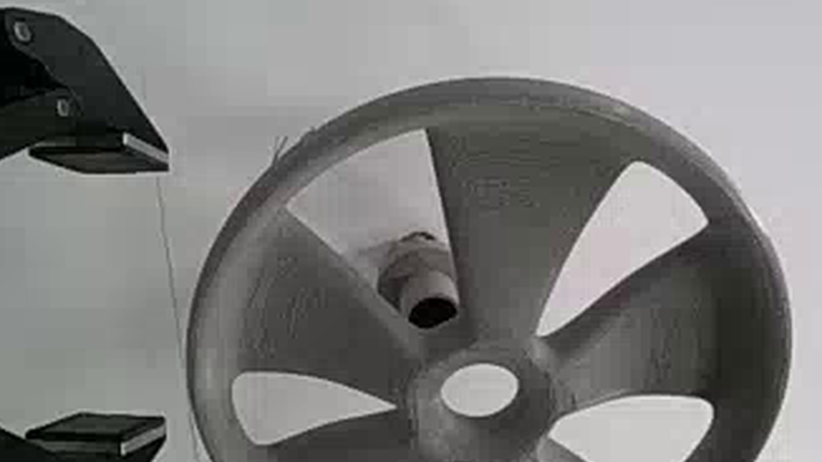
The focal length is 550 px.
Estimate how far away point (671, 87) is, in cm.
40.3
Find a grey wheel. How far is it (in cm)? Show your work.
Position in the image: (682, 334)
Edges: (190, 334), (787, 334)
Apparent span = 787 − 190 = 597 px
True span ≈ 26.9 cm
Depth = focal length × true span / apparent span = 550 × 26.9 / 597 = 24.8 cm
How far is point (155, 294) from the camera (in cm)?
43.6
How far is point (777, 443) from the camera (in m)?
0.522
